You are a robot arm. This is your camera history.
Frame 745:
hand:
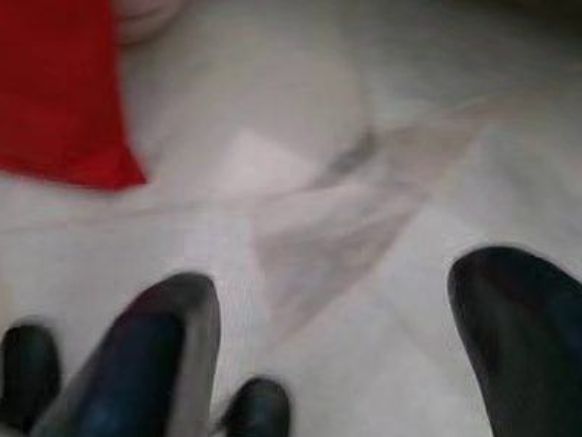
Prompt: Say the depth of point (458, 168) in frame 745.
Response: About 66.7 centimeters

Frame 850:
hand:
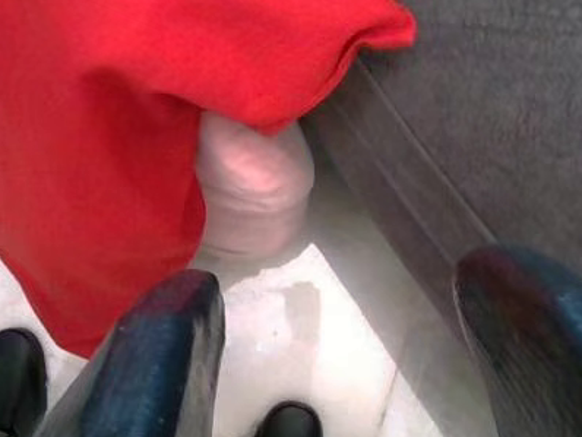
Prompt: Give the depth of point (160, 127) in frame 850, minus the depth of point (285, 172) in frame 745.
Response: -39.6 centimeters

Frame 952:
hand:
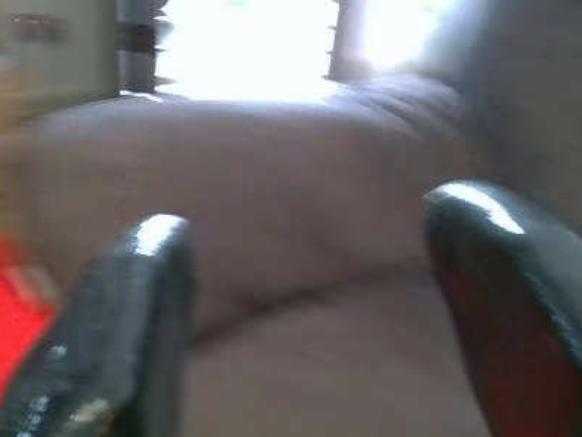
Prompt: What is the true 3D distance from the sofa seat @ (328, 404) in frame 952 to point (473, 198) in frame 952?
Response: About 36.4 centimeters

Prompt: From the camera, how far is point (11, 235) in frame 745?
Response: About 63.7 centimeters

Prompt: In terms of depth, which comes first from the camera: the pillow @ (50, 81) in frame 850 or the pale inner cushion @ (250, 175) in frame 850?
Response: The pillow

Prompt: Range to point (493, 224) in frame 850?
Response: About 24.5 centimeters

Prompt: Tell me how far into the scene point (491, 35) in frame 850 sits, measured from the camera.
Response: About 21.9 centimeters

